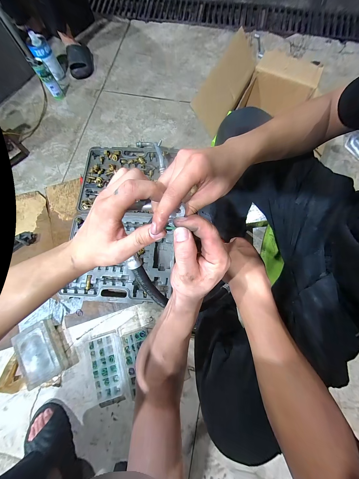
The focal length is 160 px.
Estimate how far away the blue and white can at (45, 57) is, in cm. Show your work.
Edges: (29, 30), (61, 80)
Physical size ≈ 33.0 cm
Size in pixels = sqrt((61 - 29)^2 + (80 - 30)^2) = 59 px
Depth = focal length * physical size / size in pixels = 160 * 33.0 / 59 = 89.5 cm
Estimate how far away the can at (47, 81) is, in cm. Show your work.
Edges: (33, 59), (61, 98)
Physical size ≈ 25.9 cm
Size in pixels = sqrt((61 - 33)^2 + (98 - 59)^2) = 48 px
Depth = focal length * physical size / size in pixels = 160 * 25.9 / 48 = 86.3 cm
